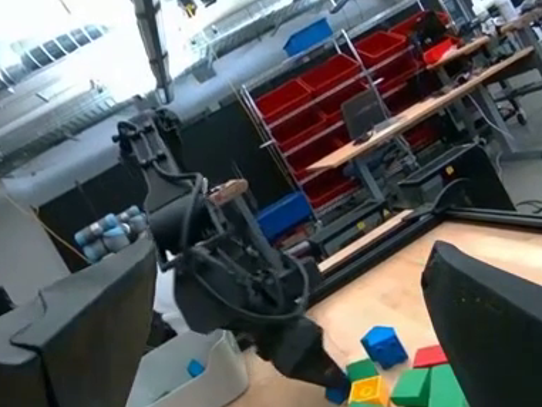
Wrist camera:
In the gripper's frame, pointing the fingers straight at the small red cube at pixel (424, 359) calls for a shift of 160 mm to the right and 270 mm down.
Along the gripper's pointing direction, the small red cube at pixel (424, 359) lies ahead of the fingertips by 264 mm.
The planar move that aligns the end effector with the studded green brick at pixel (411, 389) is 137 mm to the right and 275 mm down.
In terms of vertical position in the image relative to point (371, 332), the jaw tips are further up.
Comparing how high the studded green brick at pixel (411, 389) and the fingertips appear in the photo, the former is lower.
